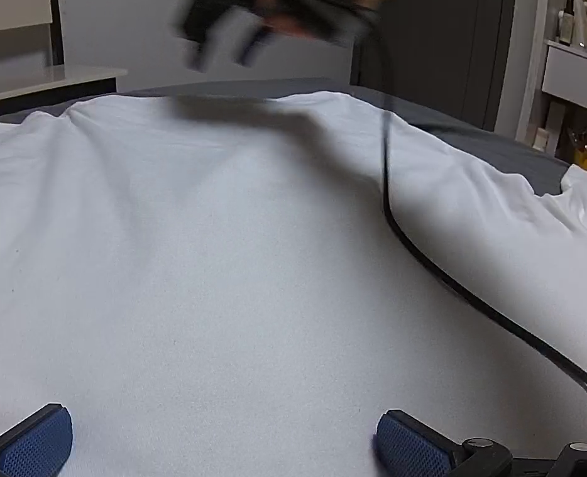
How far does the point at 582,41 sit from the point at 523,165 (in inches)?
61.86

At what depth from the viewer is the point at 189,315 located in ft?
0.583

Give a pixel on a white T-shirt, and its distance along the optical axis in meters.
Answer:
(215, 256), 0.220 meters

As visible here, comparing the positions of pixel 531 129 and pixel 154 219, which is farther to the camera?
pixel 531 129

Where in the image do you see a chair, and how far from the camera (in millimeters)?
(14, 30), 1226 millimeters

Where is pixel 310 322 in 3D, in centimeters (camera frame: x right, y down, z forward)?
(0.7, 3.3, 18.4)

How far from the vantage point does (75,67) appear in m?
1.292

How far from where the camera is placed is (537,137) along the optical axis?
182.6cm

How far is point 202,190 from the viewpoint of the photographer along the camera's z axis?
285 millimetres

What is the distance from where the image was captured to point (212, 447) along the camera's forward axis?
0.412 ft

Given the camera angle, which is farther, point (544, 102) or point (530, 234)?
point (544, 102)

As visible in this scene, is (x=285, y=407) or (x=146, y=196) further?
(x=146, y=196)

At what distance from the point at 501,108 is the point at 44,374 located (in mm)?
2470

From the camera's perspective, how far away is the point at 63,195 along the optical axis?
26.3cm

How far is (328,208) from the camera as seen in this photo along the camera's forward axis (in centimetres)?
28.3

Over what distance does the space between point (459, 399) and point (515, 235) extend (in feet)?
0.562

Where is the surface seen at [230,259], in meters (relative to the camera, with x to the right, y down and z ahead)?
(-0.030, 0.010, 0.218)

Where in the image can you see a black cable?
(422, 256)

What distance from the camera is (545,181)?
0.433 metres

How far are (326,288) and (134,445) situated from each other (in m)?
0.112
